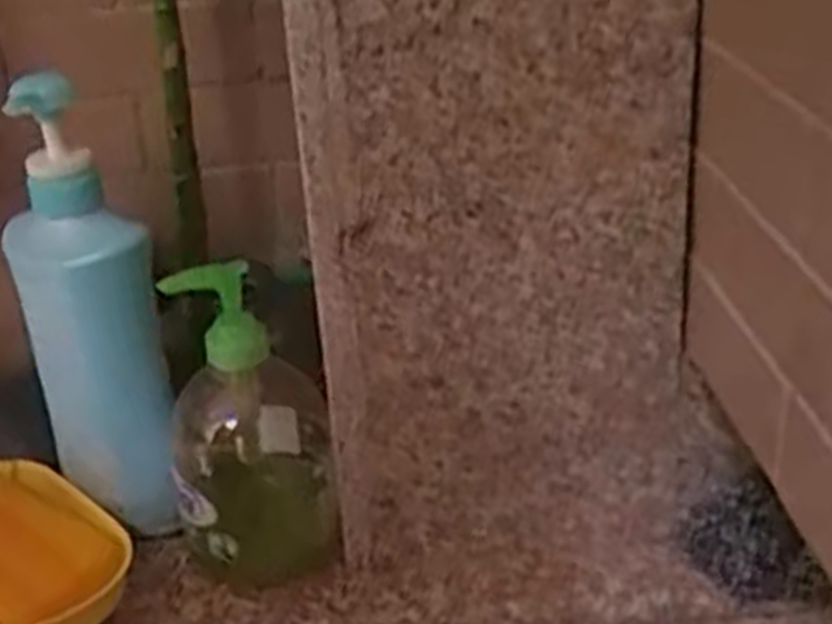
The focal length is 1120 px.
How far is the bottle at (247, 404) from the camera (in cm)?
57.7
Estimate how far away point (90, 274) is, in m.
0.541
